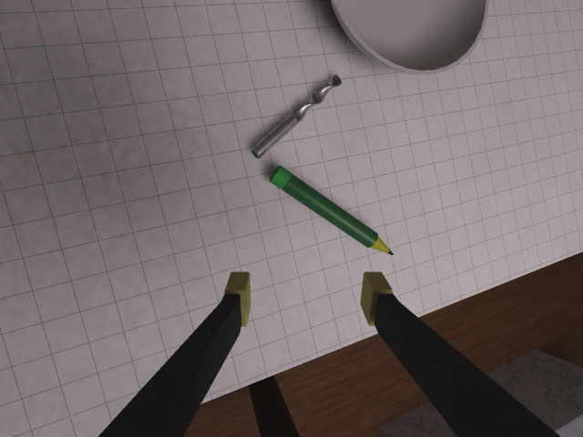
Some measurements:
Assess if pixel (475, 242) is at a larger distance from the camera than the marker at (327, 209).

Yes

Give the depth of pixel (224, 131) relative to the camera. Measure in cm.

Roughly 20.4 cm

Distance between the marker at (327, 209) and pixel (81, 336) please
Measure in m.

Roughly 0.178 m

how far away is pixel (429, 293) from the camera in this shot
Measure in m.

Roughly 0.252 m

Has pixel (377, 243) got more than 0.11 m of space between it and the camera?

Yes

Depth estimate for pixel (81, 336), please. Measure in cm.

Roughly 18.1 cm

